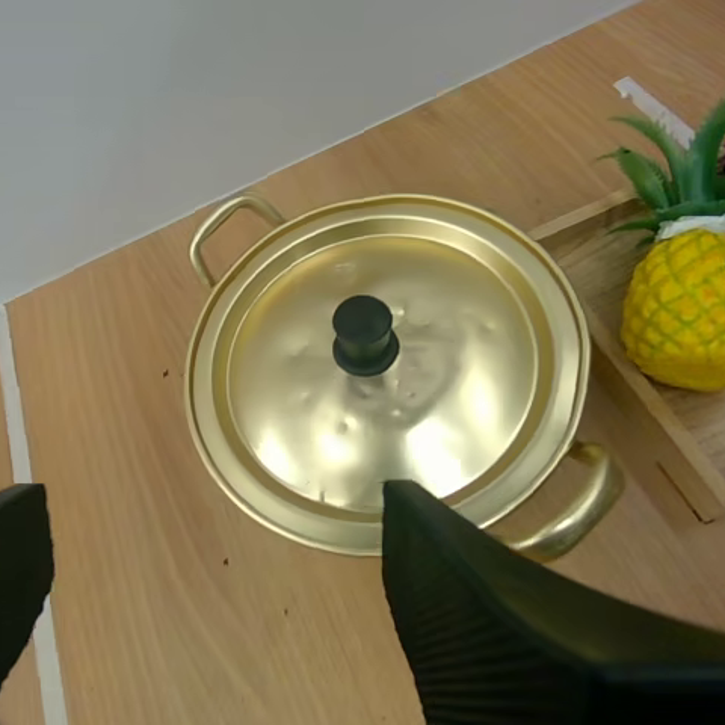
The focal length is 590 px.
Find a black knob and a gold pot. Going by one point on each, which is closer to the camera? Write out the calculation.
Black knob: at (366, 343), depth ≈ 22.6 cm
Gold pot: at (396, 336), depth ≈ 25.0 cm
Comparison: 22.6 < 25.0
Answer: black knob
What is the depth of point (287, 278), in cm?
28.7
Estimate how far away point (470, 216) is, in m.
0.270
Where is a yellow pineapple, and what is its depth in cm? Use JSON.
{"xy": [684, 333], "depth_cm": 23.4}
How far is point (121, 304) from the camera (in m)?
0.399
